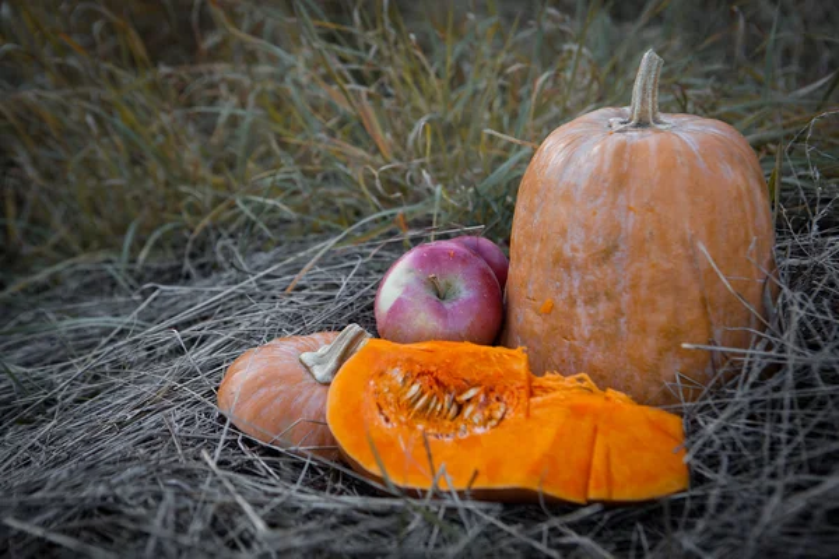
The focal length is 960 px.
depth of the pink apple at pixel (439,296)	24 in
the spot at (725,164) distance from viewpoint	21 in
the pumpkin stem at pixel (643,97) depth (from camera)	22 in
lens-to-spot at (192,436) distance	23 in
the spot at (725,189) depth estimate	21 in
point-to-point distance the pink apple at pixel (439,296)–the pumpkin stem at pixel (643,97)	7 in
